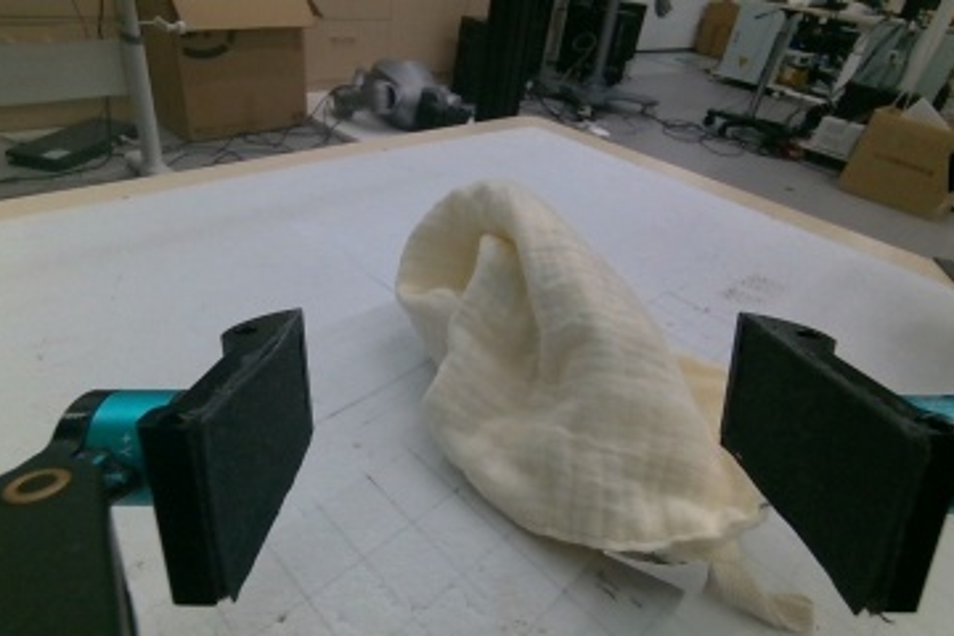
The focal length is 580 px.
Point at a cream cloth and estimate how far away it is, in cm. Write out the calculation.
Position in the image: (571, 430)
Opposite edges: (521, 523), (678, 358)
Size in the image = √((678 − 521)² + (523 − 358)²) = 228 px
Real size ≈ 7.5 cm
Distance = focal length × real size ÷ size in the image = 580 × 7.5 ÷ 228 = 19.1 cm
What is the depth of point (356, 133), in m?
2.343
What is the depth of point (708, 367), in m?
0.269
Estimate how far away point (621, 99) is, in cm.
334.5
